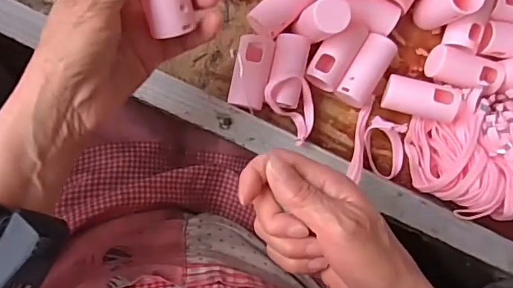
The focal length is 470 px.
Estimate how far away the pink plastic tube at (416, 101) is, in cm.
41.7
